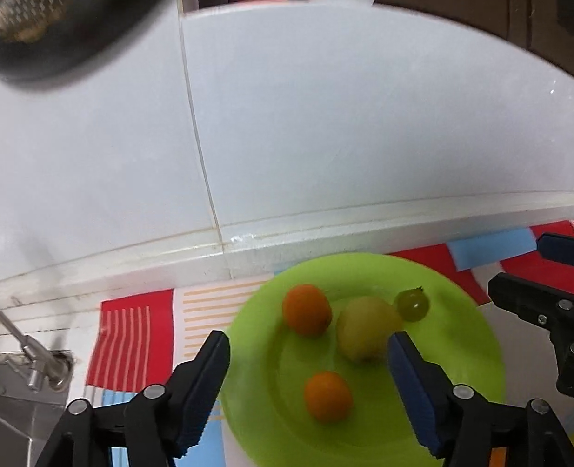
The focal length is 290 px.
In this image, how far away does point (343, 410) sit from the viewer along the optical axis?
0.150 meters

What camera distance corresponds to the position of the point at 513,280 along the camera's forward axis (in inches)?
4.13

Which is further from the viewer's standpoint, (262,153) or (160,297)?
(160,297)

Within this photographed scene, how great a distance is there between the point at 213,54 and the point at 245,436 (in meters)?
0.257

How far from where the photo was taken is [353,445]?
14.3cm

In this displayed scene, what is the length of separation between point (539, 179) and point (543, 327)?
33.4cm

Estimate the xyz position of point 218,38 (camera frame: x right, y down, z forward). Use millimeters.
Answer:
(-50, -138, 164)

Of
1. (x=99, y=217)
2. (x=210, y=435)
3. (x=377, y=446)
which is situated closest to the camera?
(x=377, y=446)

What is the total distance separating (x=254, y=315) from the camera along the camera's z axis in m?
0.222

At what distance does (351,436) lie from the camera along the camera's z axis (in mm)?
149

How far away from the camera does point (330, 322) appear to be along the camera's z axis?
0.212 meters

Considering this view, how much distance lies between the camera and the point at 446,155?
0.245m

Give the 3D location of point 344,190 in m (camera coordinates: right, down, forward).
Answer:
(0.052, -0.040, 0.255)

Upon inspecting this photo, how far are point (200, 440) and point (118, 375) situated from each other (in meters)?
0.096

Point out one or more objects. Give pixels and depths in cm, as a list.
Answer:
- small orange fruit [328,396]: 15.2 cm
- round lime-green plastic plate [475,365]: 16.7 cm

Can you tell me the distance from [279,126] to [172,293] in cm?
18.1

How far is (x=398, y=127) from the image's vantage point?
22.4 centimetres

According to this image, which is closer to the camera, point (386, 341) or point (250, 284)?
point (386, 341)
